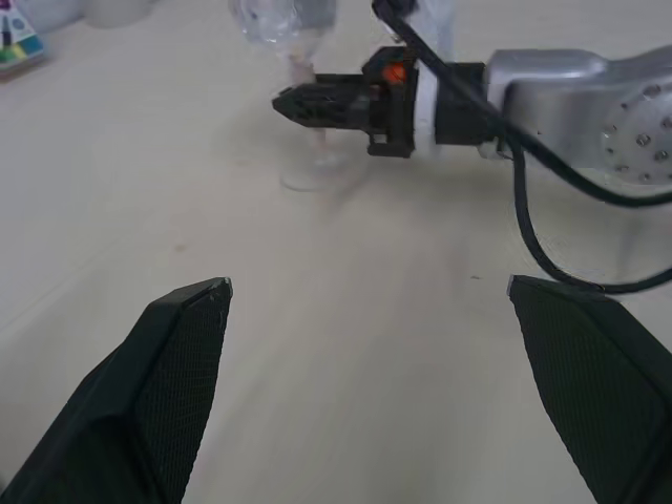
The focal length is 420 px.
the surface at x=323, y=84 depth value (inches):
10
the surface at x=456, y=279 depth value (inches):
10
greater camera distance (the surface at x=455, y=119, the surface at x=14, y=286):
surface at x=14, y=286
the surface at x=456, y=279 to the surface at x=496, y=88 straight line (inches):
4
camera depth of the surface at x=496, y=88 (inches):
8
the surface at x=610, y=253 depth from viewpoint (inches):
10
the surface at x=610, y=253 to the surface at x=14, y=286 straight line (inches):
15
